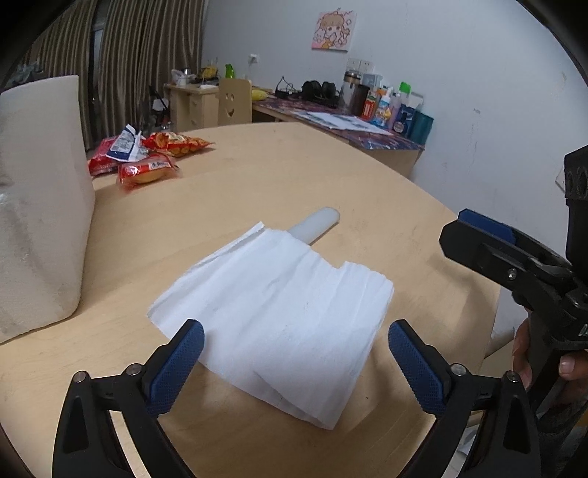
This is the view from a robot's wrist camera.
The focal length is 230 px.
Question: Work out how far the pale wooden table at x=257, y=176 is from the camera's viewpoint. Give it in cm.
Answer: ~27.2 centimeters

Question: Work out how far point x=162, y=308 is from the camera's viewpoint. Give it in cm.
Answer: ~12.5 centimeters

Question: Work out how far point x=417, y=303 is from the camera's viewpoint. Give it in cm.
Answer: ~17.1 centimeters

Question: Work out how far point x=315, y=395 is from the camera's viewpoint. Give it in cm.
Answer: ~10.8 centimeters

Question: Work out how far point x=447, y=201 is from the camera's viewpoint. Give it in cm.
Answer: ~83.0 centimeters

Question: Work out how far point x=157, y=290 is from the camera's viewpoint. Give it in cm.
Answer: ~13.7 centimeters

